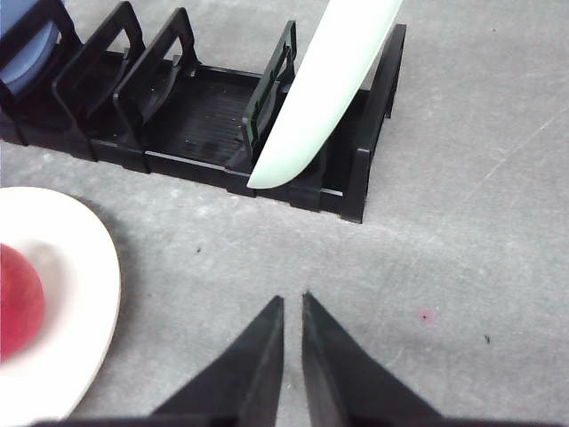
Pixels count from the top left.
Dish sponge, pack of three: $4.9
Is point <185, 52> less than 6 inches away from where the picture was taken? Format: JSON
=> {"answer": false}
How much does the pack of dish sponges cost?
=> The pack of dish sponges costs $4.9.
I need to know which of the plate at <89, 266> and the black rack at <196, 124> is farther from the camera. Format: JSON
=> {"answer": "black rack"}
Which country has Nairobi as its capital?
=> Kenya
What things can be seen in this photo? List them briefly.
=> black rack, pale green plate, blue plate, white plate, round red object, gripper fingers
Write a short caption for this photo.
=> Gripper near plates and a black rack
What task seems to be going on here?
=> The gripper seems to be working on putting plates into a rack or taking them out.
